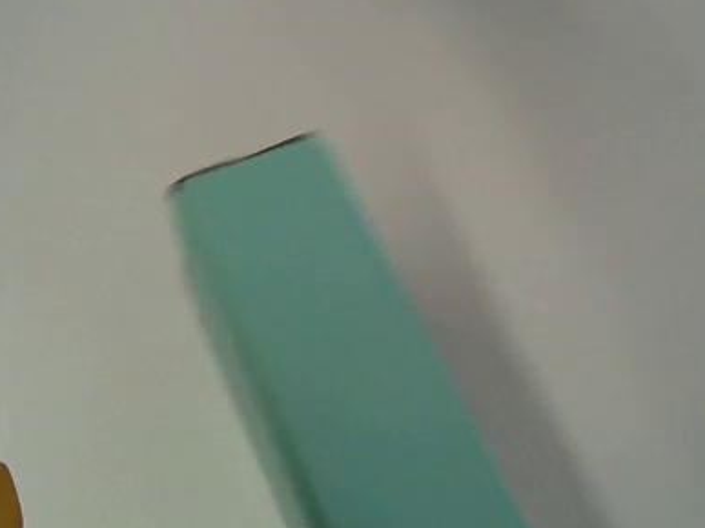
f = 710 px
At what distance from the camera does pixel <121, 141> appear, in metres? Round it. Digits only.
0.30
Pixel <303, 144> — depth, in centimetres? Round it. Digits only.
19
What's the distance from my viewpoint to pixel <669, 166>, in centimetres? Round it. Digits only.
32
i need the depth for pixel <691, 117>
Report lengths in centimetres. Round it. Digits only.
33
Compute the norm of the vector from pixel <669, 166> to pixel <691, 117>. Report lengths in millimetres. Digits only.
34
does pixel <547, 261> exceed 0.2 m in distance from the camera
yes
